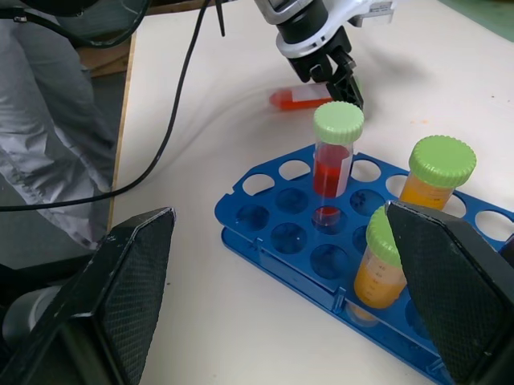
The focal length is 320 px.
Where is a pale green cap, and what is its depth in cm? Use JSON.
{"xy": [338, 119], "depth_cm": 21.5}
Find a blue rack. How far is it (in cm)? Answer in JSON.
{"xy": [270, 228], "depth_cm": 24.8}
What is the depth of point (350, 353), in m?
0.226
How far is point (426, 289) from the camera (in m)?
0.078
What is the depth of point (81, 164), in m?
0.875
